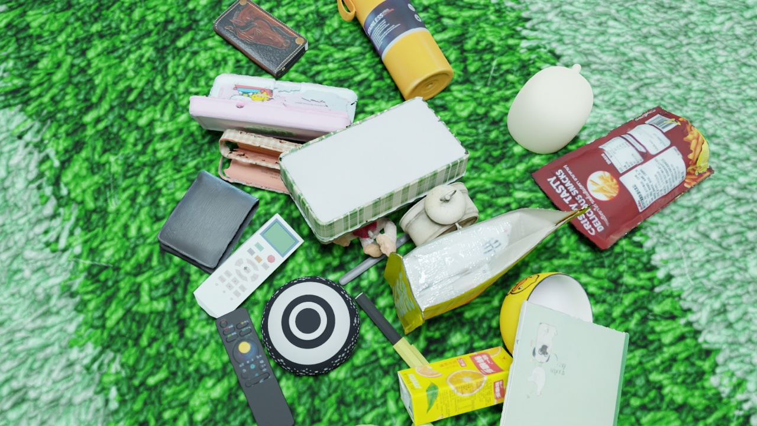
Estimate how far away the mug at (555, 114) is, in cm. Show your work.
Endpoints: (550, 66), (549, 153)
True size ~ 11.7 cm
Size in the image = sqrt((550 - 549)**2 + (153 - 66)**2) = 87 px
Focal length ~ 540 px
Depth = focal length * true size / size in the image = 540 * 11.7 / 87 = 72.6 cm
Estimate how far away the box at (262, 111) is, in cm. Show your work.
Endpoints: (189, 98), (353, 119)
True size ~ 21.8 cm
Size in the image = sqrt((353 - 189)**2 + (119 - 98)**2) = 165 px
Depth = focal length * true size / size in the image = 540 * 21.8 / 165 = 71.3 cm
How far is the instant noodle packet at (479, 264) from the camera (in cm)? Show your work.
Endpoints: (395, 309), (589, 208)
True size ~ 25.3 cm
Size in the image = sqrt((589 - 395)**2 + (309 - 208)**2) = 219 px
Depth = focal length * true size / size in the image = 540 * 25.3 / 219 = 62.4 cm
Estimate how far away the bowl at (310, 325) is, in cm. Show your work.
Endpoints: (310, 276), (310, 375)
True size ~ 11.7 cm
Size in the image = 375 - 276 = 99 px
Depth = focal length * true size / size in the image = 540 * 11.7 / 99 = 63.8 cm
